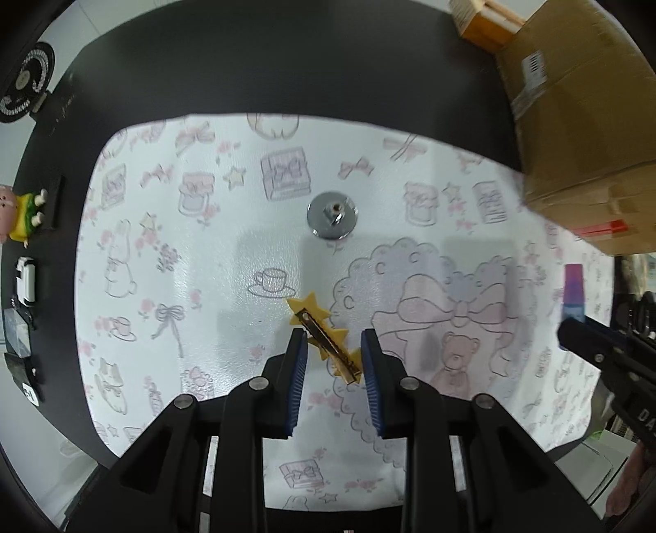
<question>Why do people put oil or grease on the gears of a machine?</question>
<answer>It reduces friction, so the gears turn smoothly and wear out more slowly.</answer>
<question>how far away is point (x=492, y=283) from the camera in this shot
In m, please.</question>
<answer>0.191</answer>
<question>What's the distance from my viewpoint to the patterned mat at (x=204, y=287) in m?</question>
<answer>0.171</answer>
<question>Need depth of the yellow star-shaped hair clip at (x=323, y=340) from the camera. In m, please.</question>
<answer>0.145</answer>
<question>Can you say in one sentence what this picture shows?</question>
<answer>My two black gripper jaws are reaching over a white mat with pink and grey drawings, where a gold star-decorated clip and a round silver metal piece are lying.</answer>
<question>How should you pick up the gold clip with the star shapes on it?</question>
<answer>Close your jaws gently across its narrow middle, so the star shapes don't get bent.</answer>
<question>Distance of the shiny metal disc at (x=332, y=215) from the lens in m?</question>
<answer>0.180</answer>
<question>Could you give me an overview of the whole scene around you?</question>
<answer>I'm looking down at a dark table covered by a white mat printed with bears, bows, cups and other cute drawings. A gold clip with stars lies near my jaws, and a shiny round metal piece sits farther up the mat. A cardboard box is at the upper right, a few small toy-like items are along the left edge, and another black gripper arm reaches in from the right.</answer>
